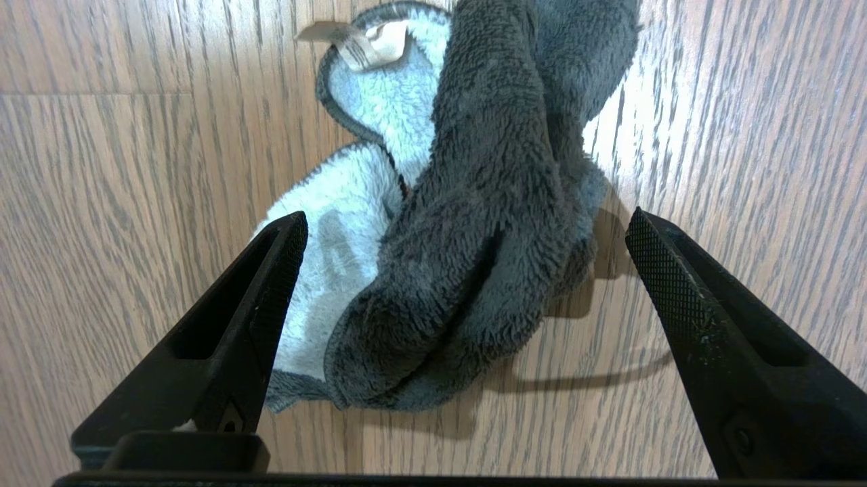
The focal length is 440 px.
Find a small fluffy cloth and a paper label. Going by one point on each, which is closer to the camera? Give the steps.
Small fluffy cloth: pixel (489, 247), depth ~ 10.9 cm
Paper label: pixel (371, 48), depth ~ 15.1 cm
Comparison: 10.9 < 15.1
Answer: small fluffy cloth
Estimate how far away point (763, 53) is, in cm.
15.4
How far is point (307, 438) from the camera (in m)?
0.23
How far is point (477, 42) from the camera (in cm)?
12.2
